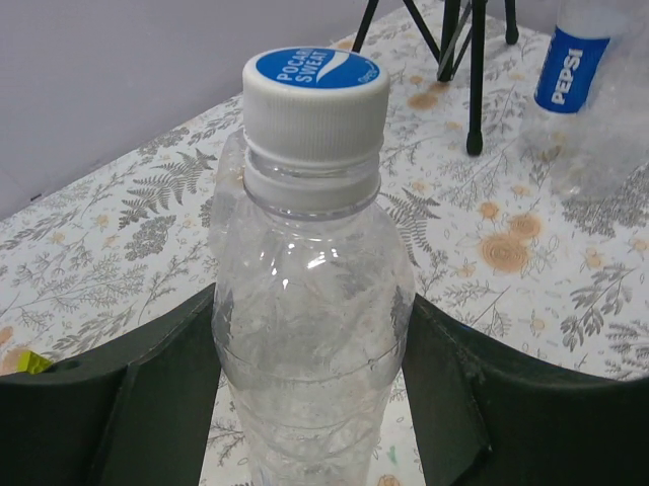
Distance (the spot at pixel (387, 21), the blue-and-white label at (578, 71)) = 43.3 centimeters
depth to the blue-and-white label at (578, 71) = 36.0 centimeters
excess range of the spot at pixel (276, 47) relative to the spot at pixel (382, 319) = 55.4 centimeters
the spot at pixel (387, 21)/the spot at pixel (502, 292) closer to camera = the spot at pixel (502, 292)
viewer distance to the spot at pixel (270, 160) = 7.7 centimeters
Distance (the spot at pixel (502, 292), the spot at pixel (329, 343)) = 31.9 centimeters
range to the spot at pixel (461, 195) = 43.7 centimeters
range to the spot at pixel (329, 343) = 9.2 centimeters
